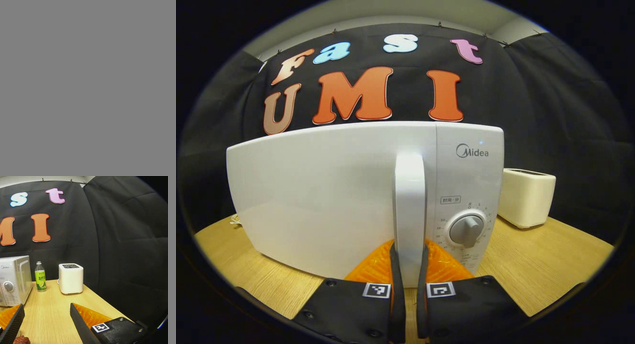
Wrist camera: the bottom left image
(1) Measure the straight-line distance from the point at x=42, y=311 to the bottle seen at x=40, y=276.
(A) 9.2 inches
(B) 13.2 inches
(C) 6.4 inches
Solution: A
(2) Checking: how far is the bottle seen at x=40, y=276 from my camera right now?
(A) 18.5 inches
(B) 39.5 inches
(C) 8.6 inches
(D) 4.0 inches
Solution: A
(3) What is the distance between the camera and the point at x=53, y=267?
(A) 28.9 inches
(B) 14.1 inches
Solution: A
(4) Out of the point at x=8, y=297 and the point at x=100, y=276, which is closer in?
(A) the point at x=8, y=297
(B) the point at x=100, y=276
Solution: A
(5) What depth does the camera see the point at x=91, y=218 at?
(A) 64.8 inches
(B) 127.4 inches
(C) 16.8 inches
(D) 33.0 inches
Solution: D
